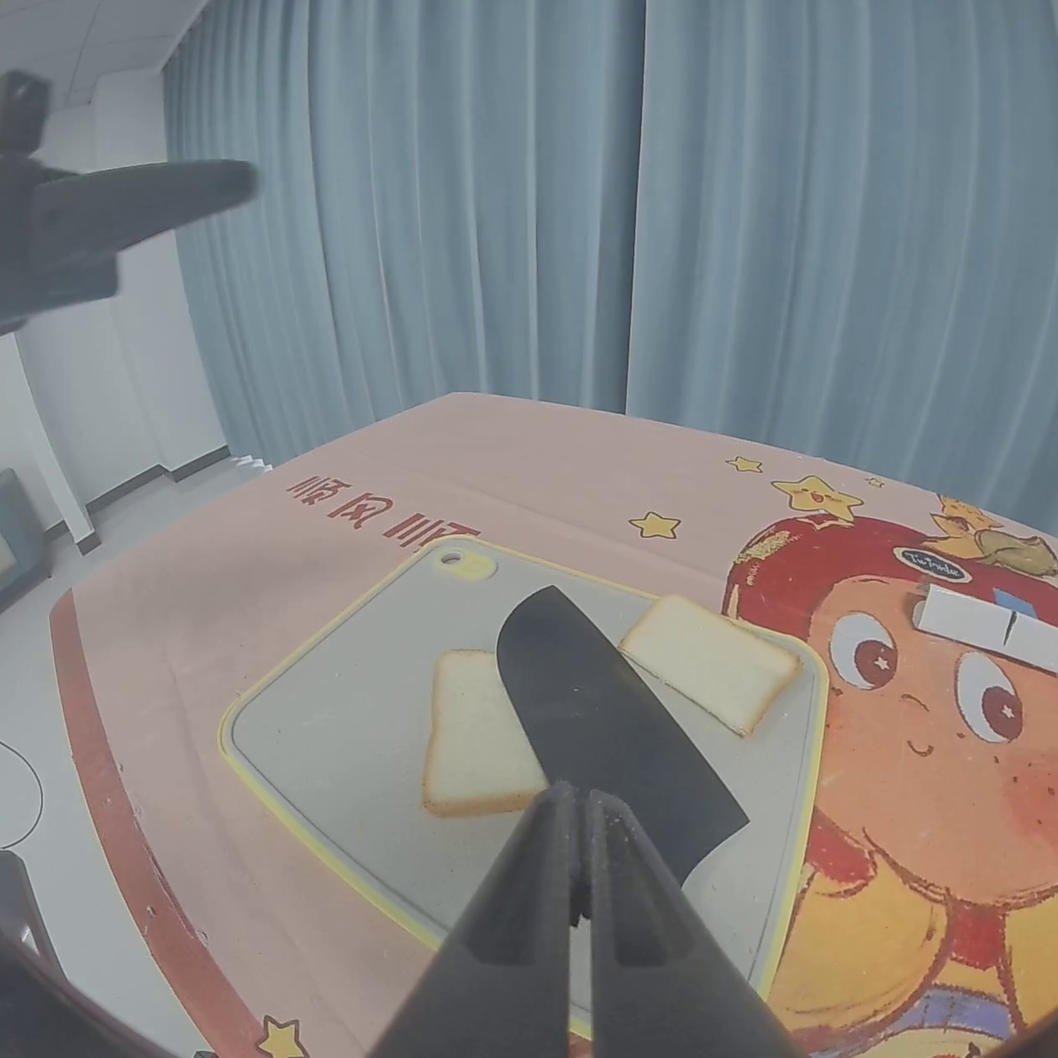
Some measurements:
Measured along its longest side, the bread located at x=710, y=659 is about 7.7 centimetres.
As for the bread located at x=710, y=659 and the blade located at x=603, y=734, the farther away is the bread.
Looking through the camera, the grey cutting board located at x=328, y=734 is about 17.7 centimetres away.
The estimated distance from the blade located at x=603, y=734 to the grey cutting board located at x=328, y=734 is 12.6 centimetres.
